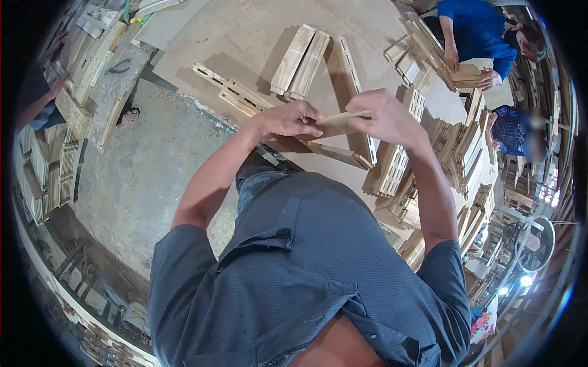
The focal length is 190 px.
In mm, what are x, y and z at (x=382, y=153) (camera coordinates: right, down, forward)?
(296, -89, 618)

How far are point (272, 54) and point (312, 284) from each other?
0.54m

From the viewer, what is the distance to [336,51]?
491 mm

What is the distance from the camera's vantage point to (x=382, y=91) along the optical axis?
0.821 feet

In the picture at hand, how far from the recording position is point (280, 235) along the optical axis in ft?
0.71

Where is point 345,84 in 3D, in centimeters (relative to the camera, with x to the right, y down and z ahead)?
(14.2, -29.2, 51.9)

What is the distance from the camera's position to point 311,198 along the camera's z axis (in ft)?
0.97

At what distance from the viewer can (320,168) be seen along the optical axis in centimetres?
57.6

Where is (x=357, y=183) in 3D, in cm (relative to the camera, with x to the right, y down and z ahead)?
(20.2, 1.7, 63.3)

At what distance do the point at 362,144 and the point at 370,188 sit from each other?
164mm

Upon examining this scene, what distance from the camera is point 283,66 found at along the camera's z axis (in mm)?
438

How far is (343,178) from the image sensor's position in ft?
1.98

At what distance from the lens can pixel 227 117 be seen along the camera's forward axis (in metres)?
0.47

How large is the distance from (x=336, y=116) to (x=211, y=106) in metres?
0.34

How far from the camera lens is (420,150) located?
0.827 feet

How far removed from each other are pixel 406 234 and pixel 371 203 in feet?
1.10

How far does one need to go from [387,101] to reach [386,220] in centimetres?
59.1
